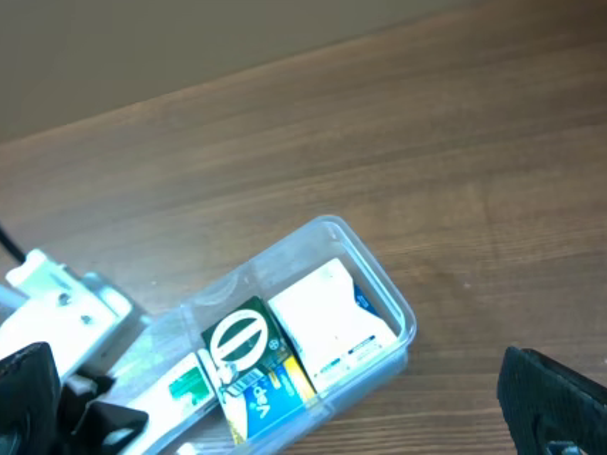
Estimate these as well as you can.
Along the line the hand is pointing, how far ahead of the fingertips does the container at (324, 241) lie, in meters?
0.294 m
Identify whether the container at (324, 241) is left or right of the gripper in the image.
right
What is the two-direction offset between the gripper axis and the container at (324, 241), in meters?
right 0.029 m; down 0.139 m
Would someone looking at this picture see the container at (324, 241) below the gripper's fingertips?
no
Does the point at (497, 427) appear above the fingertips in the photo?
no
